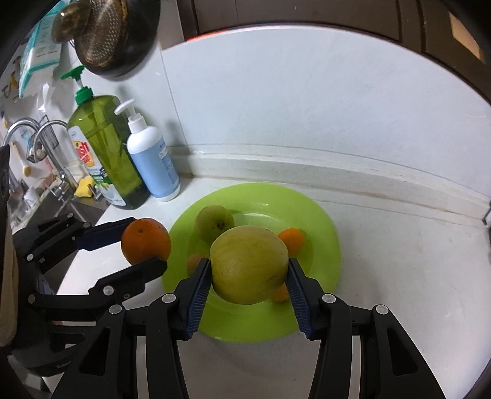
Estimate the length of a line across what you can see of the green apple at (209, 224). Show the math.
Physical span ≈ 4.8 cm
Opposite edges: (197, 235), (227, 209)
Apparent span = √((227 − 197)² + (235 − 209)²) = 40 px
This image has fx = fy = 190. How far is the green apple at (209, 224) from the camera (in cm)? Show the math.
Depth = focal length × physical span ÷ apparent span = 190 × 4.8 ÷ 40 = 22.8 cm
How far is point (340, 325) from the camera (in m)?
0.06
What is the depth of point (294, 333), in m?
0.16
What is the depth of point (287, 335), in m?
0.16
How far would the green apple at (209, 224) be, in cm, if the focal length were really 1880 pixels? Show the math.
Depth = focal length × physical span ÷ apparent span = 1880 × 4.8 ÷ 40 = 225.6 cm
